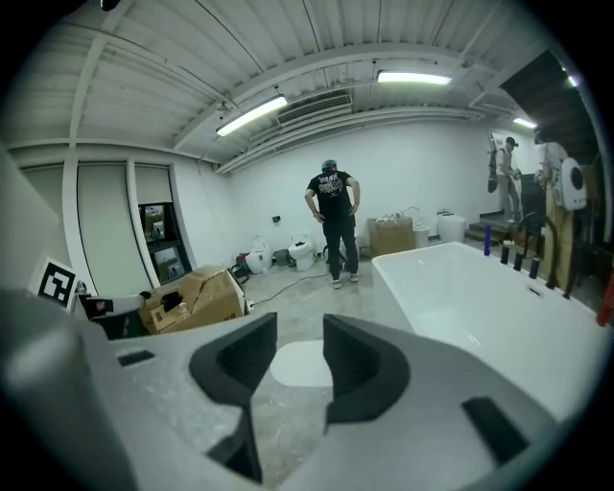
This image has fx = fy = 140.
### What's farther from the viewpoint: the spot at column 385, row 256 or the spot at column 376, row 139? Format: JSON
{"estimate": "spot at column 376, row 139"}

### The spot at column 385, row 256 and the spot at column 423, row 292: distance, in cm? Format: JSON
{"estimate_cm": 42}

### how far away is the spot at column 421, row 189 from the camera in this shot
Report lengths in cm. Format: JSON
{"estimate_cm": 231}

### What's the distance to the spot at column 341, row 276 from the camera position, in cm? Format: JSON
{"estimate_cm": 205}

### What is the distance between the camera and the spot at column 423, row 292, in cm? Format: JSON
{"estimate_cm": 85}

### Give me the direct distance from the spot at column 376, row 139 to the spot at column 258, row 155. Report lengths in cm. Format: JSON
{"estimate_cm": 256}

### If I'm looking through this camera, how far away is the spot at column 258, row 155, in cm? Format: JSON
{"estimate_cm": 295}

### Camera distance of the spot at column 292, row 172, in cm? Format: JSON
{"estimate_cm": 294}

